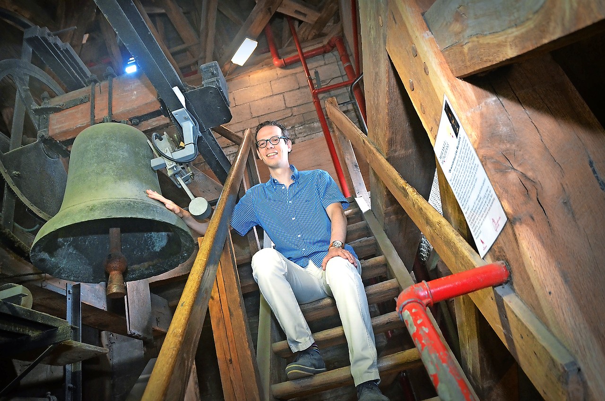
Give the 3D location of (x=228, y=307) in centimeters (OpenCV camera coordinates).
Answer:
(-40, 57, 199)

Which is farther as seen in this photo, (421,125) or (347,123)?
(347,123)

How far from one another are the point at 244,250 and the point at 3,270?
5.32 ft

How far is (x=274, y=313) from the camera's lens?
2104 mm

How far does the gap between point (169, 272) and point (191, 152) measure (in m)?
1.61

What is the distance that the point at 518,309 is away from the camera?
0.98 m

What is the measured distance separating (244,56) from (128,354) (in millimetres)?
3951

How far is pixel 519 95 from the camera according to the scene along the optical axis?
3.37ft

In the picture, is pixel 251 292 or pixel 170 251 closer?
pixel 170 251

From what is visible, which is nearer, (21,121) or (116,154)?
(116,154)

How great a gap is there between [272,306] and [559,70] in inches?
64.0

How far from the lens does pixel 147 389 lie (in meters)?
0.96

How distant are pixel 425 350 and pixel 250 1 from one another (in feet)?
20.6

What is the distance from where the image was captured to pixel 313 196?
269 cm

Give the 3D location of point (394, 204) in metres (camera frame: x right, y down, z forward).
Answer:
(0.66, 0.03, 2.66)

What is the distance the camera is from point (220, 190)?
3.53 meters

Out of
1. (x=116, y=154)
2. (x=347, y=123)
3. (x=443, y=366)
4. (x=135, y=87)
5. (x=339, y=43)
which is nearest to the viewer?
(x=443, y=366)

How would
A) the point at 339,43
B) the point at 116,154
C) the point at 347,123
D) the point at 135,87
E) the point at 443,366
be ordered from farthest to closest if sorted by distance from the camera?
the point at 339,43 > the point at 347,123 > the point at 135,87 > the point at 116,154 > the point at 443,366

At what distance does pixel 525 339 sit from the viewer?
95cm

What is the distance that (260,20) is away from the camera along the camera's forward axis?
521 centimetres

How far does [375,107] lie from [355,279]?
3.17 ft

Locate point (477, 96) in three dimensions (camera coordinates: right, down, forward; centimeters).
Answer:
(50, -30, 107)

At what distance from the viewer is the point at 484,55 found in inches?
38.4
